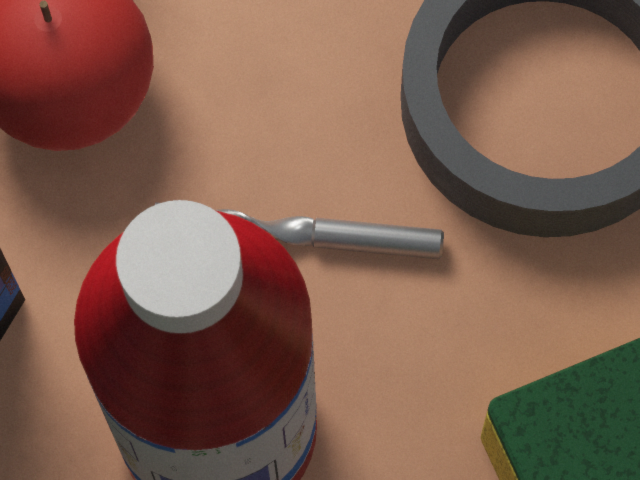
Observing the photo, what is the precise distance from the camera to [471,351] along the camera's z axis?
625 millimetres

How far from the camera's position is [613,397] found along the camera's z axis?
580 mm

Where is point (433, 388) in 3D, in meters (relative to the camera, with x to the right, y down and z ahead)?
(0.036, 0.048, 0.621)

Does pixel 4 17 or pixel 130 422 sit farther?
pixel 4 17

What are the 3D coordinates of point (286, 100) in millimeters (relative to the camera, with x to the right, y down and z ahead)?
(-11, -47, 657)

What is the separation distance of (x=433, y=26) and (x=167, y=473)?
0.18 m

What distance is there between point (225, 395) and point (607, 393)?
139 mm

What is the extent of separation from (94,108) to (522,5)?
157mm

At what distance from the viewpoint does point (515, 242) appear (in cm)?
63.8

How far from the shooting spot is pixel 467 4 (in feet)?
2.12

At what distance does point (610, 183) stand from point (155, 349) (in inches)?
7.68

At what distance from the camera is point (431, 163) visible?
632mm

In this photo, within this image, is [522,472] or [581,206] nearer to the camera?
[522,472]

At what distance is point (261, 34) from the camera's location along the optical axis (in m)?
0.67

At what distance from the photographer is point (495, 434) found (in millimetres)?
584

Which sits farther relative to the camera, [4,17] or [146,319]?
[4,17]

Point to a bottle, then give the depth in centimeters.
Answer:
[200, 348], 48.4 centimeters

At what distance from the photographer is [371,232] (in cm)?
62.9
